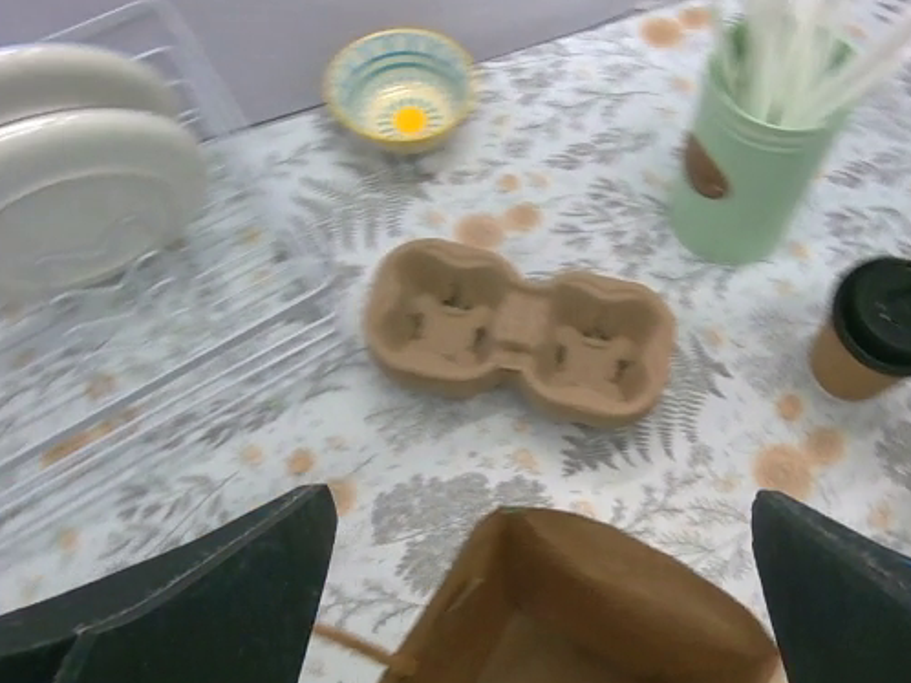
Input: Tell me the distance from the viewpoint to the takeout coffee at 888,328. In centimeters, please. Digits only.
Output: 46.7
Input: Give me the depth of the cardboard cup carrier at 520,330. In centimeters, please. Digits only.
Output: 50.0
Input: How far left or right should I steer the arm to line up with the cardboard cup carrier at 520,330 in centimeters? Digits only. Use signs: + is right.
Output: -1.9
